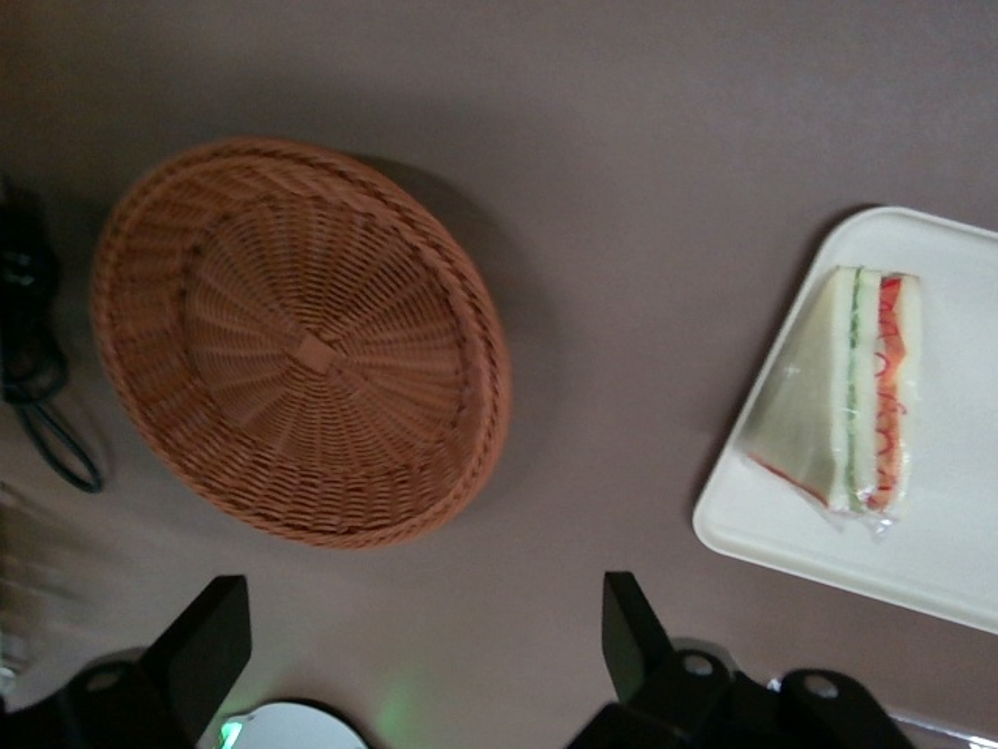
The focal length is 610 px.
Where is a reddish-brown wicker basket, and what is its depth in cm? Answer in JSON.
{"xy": [303, 350], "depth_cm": 43.6}
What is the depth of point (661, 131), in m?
0.352
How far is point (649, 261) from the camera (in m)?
0.385
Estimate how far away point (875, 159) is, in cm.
34.0
